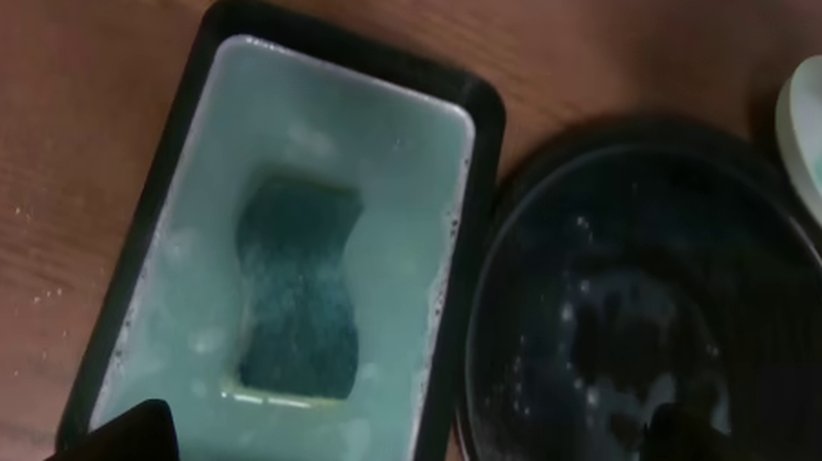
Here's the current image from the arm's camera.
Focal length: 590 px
**Question:** Figure out the distance from the fingertips to the teal sponge. Roughly is fine.
**Answer:** 252 mm

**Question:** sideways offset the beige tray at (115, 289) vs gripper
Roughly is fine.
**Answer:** not in this picture

**Question:** how far ahead of the gripper tips is the rectangular tray at (123, 325) along its axis
Roughly is fine.
**Answer:** 186 mm

